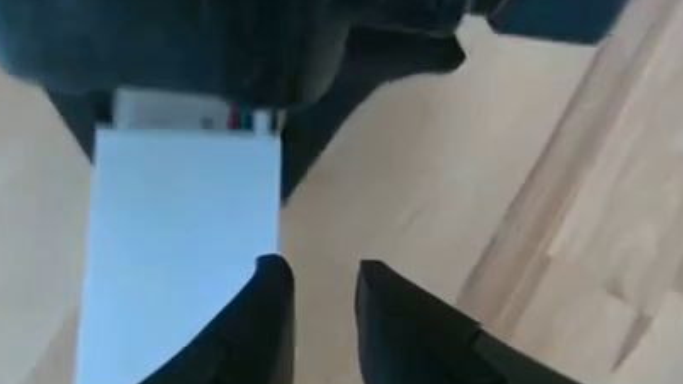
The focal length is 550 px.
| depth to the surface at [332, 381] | 190 millimeters. |
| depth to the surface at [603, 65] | 219 millimeters. |
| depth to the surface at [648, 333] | 206 millimeters. |
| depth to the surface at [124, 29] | 71 millimeters. |
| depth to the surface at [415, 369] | 75 millimeters. |
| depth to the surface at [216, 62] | 76 millimeters. |
